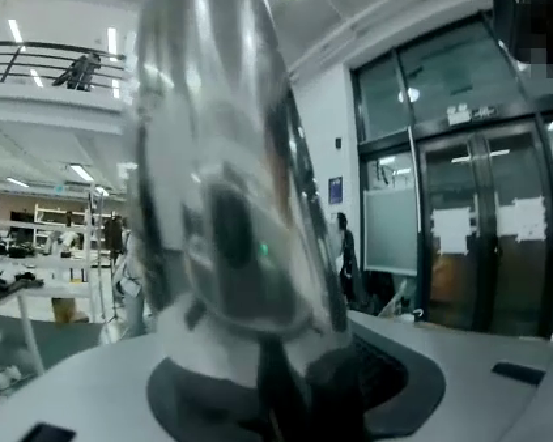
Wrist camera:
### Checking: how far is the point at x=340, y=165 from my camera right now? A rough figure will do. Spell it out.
three hundred thirteen centimetres

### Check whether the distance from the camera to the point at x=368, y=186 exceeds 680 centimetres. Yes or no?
no

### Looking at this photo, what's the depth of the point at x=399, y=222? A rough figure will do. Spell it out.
two hundred sixty-one centimetres

